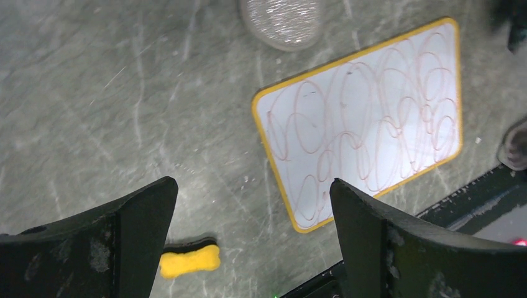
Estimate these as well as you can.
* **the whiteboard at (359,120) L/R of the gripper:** right
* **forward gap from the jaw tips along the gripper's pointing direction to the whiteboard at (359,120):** 176 millimeters
